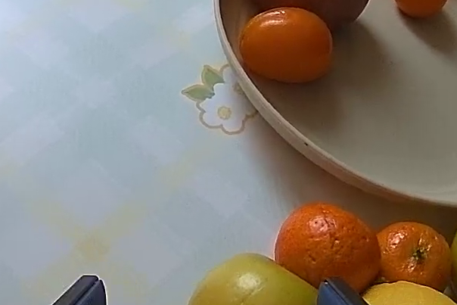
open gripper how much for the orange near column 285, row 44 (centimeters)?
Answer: 4.3 cm.
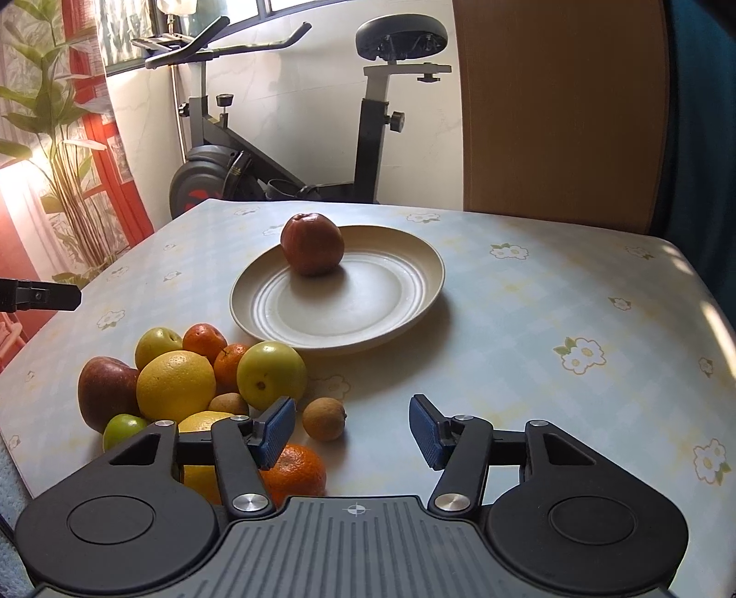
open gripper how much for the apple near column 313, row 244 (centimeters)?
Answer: 6.0 cm.
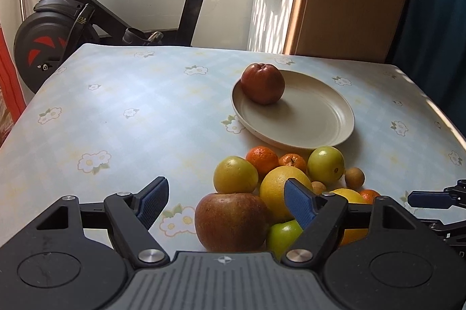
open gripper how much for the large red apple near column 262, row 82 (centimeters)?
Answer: 6.8 cm.
